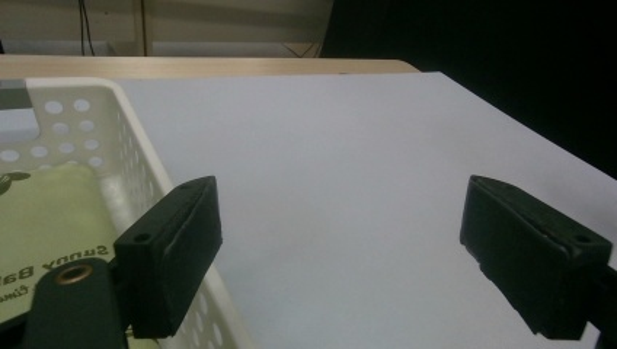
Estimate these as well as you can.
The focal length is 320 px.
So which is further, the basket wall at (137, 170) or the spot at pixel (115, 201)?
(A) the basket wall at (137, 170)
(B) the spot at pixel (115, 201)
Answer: (B)
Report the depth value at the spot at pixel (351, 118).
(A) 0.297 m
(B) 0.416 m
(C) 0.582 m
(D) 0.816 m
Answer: (B)
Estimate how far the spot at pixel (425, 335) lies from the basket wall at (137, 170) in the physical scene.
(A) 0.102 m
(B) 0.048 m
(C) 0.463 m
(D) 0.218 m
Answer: (D)
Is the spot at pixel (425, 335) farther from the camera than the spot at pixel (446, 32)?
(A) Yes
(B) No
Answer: (B)
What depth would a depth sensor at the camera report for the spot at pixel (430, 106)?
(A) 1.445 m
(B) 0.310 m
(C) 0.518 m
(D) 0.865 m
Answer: (C)
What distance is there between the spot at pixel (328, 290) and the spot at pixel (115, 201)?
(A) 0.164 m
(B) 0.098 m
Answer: (A)
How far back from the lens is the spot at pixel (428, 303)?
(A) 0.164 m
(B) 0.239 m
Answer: (B)
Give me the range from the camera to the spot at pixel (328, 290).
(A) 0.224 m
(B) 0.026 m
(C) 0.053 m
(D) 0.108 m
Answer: (A)
